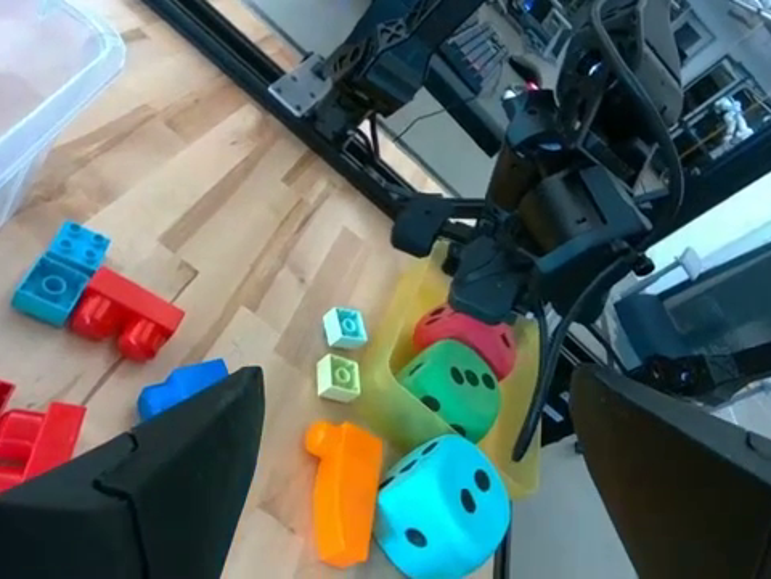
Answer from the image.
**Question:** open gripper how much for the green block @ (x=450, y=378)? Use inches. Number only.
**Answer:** 3.4

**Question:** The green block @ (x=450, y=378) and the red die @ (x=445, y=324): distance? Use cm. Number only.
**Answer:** 6.6

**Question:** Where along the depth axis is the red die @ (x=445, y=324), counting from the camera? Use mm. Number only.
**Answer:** 494

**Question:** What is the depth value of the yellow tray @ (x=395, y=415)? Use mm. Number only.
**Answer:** 440

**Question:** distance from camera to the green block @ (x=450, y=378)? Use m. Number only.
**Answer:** 0.445

